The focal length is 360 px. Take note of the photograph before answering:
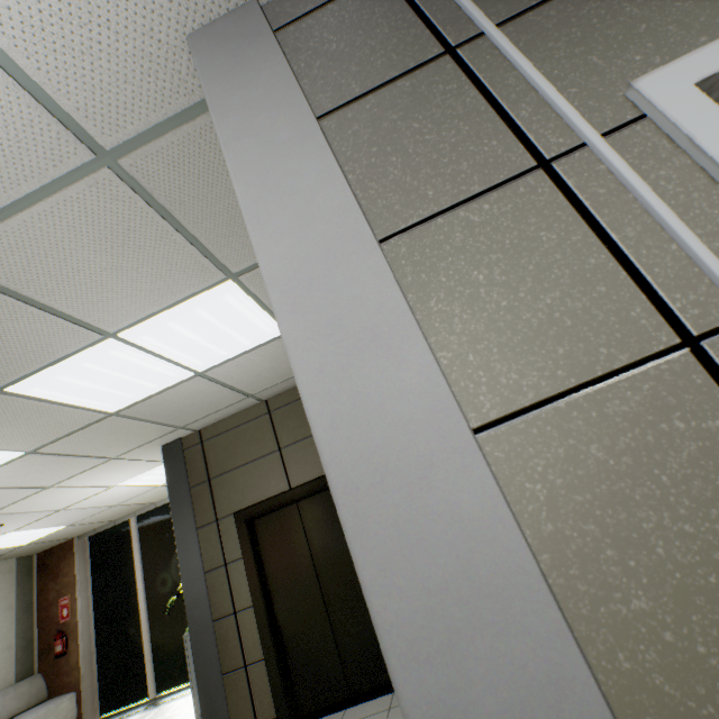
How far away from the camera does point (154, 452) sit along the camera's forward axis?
4.95 meters

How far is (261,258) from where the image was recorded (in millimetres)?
917

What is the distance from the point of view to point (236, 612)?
3.99 m

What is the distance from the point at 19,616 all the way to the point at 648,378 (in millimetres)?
10937

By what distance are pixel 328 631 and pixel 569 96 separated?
15.4ft

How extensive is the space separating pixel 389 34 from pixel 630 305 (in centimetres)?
109

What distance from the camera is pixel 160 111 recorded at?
1.50 meters

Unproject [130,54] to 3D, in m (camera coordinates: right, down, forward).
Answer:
(-0.84, -1.12, 1.32)

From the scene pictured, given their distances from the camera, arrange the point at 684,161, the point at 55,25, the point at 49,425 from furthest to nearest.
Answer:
the point at 49,425, the point at 55,25, the point at 684,161

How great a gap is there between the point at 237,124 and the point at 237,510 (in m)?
4.27

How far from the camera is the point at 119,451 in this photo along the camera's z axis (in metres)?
4.49

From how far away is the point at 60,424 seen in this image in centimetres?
342

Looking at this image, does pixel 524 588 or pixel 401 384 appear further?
pixel 401 384

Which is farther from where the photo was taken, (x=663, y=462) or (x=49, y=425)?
(x=49, y=425)

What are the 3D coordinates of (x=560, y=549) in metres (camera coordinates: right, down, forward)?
(0.34, 0.32, 0.61)

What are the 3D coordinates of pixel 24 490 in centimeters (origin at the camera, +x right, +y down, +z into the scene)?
(-420, 164, 451)

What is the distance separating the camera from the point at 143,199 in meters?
1.81

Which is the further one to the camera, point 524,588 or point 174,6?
point 174,6

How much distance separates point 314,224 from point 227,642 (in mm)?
4738

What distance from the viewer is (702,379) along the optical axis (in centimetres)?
64

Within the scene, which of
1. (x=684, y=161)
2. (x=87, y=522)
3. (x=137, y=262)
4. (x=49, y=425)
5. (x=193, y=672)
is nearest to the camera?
(x=684, y=161)

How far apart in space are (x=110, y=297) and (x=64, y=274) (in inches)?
11.2

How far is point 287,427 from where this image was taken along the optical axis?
14.9 ft
